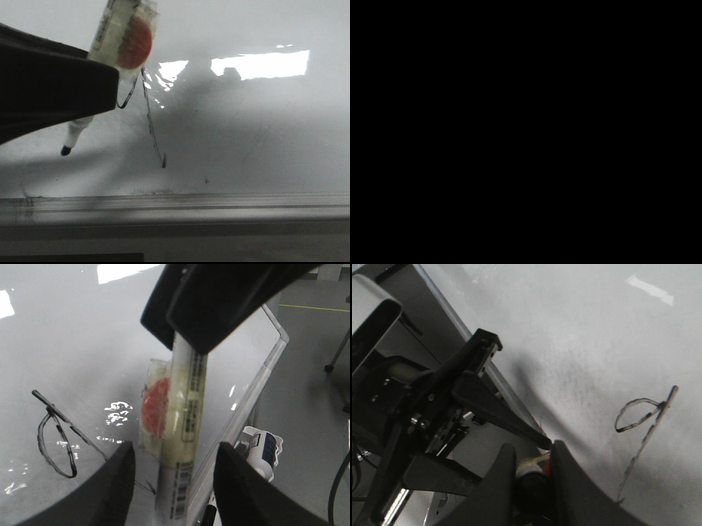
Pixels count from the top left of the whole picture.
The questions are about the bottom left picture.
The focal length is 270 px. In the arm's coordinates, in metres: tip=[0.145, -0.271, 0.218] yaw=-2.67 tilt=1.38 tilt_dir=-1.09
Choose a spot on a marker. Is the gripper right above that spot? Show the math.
Marker: pixel (184, 443)
Where the gripper would land: (174, 460)
Offset right in the picture ≈ 0.005 m
Offset up in the picture ≈ -0.004 m
Picture right, in the arm's axes = (cos(yaw), sin(yaw)) = (cos(-2.67), sin(-2.67)) = (-0.891, -0.454)
Picture up, in the arm's axes = (-sin(yaw), cos(yaw)) = (0.454, -0.891)
Move = offset right · picture right + offset up · picture up = 0.005 · (-0.891, -0.454) + (-0.004) · (0.454, -0.891) = (-0.006, 0.001) m
New position = tip + move = (0.145, -0.271) + (-0.006, 0.001) = (0.139, -0.270) m
Distance to move = √((-0.006)² + 0.001²) = 0.006 m
Lined up (within 0.02 m)? 0.006 < 0.02, so yes
